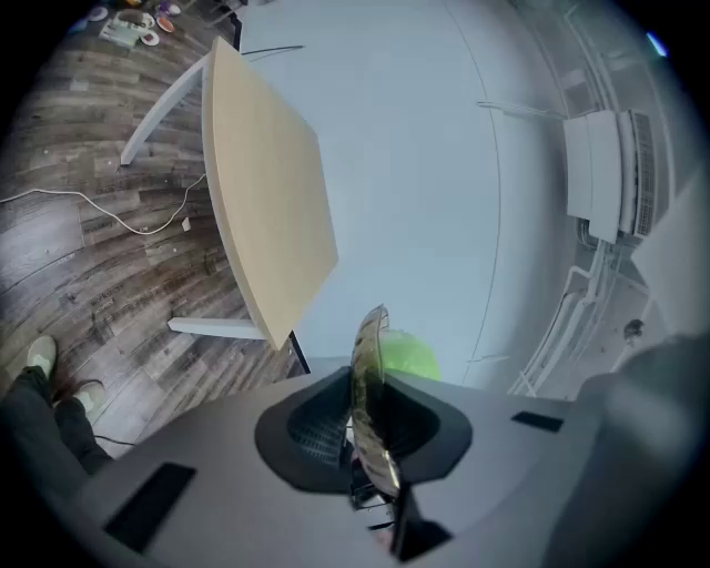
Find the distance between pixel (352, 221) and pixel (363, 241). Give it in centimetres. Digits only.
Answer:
17.3
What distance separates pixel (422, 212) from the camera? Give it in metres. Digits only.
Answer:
1.124
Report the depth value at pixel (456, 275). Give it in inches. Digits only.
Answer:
51.1
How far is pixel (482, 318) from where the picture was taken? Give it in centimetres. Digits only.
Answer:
145.2
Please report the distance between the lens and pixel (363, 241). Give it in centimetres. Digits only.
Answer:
126.3
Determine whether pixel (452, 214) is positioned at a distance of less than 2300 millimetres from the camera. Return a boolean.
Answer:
true
